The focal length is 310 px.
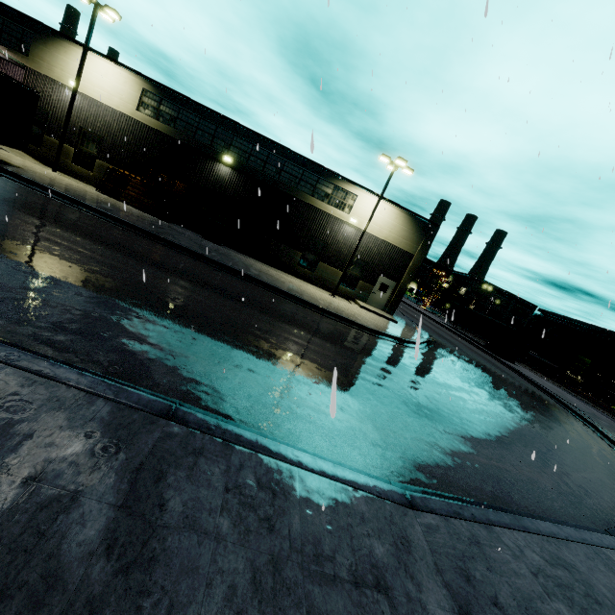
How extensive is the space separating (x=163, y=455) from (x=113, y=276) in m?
6.55

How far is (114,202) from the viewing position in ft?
59.1

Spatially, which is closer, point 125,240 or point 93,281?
point 93,281

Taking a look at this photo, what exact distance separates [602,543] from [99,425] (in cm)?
906

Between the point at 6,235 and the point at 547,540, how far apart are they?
13.2 meters

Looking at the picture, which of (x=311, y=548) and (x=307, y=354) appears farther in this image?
(x=307, y=354)

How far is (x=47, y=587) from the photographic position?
6.75ft

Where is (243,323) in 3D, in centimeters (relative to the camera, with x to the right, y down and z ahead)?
(-193, 48, 927)

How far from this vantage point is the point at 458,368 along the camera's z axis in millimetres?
18562

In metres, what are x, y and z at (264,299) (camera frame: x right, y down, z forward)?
(-1.84, -0.35, 13.20)

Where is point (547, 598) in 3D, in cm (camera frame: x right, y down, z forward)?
(313, 380, 402)

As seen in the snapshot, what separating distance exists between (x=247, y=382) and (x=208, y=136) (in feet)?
68.8

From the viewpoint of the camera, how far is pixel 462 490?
6062 millimetres

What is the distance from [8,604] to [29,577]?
0.16m

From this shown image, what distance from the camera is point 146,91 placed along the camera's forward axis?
20500 mm

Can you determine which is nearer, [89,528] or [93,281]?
[89,528]

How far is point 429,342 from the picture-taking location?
2272 centimetres

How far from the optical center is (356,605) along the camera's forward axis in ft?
9.36

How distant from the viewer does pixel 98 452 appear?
10.2 feet

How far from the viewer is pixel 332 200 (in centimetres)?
2269

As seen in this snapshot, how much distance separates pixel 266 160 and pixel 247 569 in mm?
23094

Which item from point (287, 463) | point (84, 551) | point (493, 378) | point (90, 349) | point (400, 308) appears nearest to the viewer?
point (84, 551)

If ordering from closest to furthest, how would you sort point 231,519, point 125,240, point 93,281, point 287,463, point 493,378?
1. point 231,519
2. point 287,463
3. point 93,281
4. point 125,240
5. point 493,378
